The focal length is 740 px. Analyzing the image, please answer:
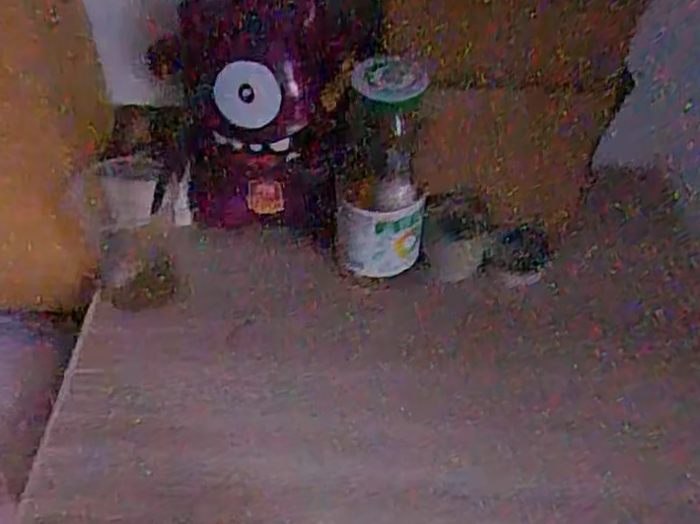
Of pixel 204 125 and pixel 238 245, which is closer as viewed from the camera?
pixel 204 125

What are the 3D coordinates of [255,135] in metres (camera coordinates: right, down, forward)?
(-0.060, -0.081, 0.472)

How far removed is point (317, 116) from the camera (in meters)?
0.46

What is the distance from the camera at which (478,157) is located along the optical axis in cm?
46.9

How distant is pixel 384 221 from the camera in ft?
1.57

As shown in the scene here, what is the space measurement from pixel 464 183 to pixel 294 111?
120 mm

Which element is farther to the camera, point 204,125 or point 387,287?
point 387,287

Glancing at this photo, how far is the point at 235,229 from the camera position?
0.54 meters

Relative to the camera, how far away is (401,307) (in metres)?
0.54

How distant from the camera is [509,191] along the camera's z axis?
0.51 m

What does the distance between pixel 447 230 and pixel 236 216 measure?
151 mm

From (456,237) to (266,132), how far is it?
146 mm

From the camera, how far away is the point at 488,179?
0.49m

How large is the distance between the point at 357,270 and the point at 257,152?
10.6 cm

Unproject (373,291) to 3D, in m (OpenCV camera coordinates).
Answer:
(0.017, 0.021, 0.530)

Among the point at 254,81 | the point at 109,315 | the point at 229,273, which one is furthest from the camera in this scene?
the point at 229,273

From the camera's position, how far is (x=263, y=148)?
0.48 m

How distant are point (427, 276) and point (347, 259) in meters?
0.06

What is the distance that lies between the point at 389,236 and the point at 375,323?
89 millimetres

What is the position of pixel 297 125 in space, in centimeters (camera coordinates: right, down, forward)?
(-3.3, -8.6, 46.1)

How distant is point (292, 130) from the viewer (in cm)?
46.5

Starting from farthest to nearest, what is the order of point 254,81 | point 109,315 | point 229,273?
point 229,273 > point 109,315 > point 254,81
